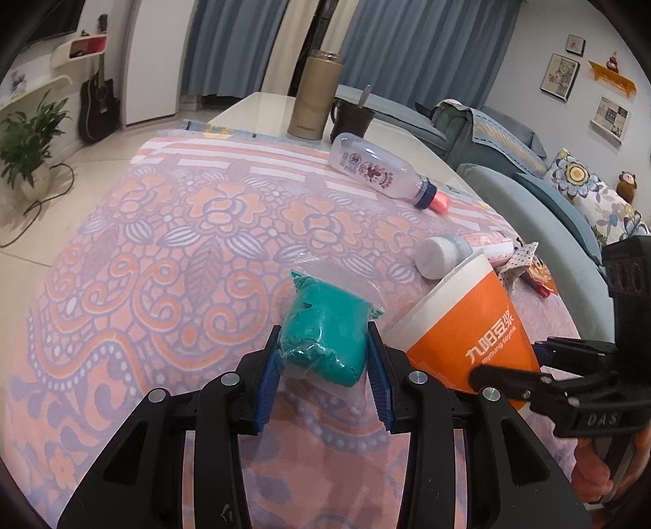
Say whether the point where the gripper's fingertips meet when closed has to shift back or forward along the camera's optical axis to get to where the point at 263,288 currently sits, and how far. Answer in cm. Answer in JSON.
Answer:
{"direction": "forward", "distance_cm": 4.0}

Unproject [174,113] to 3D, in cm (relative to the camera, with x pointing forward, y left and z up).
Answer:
(141.1, 118.4, 121.6)

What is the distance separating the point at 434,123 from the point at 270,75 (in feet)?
4.429

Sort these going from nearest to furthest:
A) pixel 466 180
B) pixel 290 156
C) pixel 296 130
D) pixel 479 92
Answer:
pixel 290 156, pixel 296 130, pixel 466 180, pixel 479 92

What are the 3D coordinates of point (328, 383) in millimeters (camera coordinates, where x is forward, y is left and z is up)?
(99, -1, -48)

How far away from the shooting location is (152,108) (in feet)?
4.105

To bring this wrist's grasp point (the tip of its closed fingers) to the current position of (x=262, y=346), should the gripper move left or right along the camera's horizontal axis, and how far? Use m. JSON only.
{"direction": "left", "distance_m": 0.037}

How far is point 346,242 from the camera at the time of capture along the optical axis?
23.5 centimetres

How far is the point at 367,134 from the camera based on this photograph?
627 mm

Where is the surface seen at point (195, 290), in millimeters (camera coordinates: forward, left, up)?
(152, 87, -14)

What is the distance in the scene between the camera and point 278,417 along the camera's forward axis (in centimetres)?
11.4

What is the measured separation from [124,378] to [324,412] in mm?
116

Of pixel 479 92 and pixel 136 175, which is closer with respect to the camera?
pixel 136 175

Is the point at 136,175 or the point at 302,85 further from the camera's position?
the point at 302,85

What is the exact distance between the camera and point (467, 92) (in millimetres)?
1659

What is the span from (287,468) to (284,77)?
2276 mm

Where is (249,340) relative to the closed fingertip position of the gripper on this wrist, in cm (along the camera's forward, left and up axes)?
(1.0, 4.5, -0.8)

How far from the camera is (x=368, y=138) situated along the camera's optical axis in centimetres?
58.6

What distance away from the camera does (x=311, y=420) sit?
4.65 inches

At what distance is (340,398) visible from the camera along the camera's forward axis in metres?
0.131

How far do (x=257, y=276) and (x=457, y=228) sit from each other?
1.008 ft

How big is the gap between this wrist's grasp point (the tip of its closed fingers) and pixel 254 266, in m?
0.083

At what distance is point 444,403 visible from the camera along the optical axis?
0.062 metres

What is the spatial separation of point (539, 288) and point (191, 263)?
449 mm

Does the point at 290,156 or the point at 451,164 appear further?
the point at 451,164

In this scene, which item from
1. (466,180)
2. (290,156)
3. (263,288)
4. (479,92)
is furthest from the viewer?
(479,92)

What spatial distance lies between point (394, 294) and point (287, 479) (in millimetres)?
160
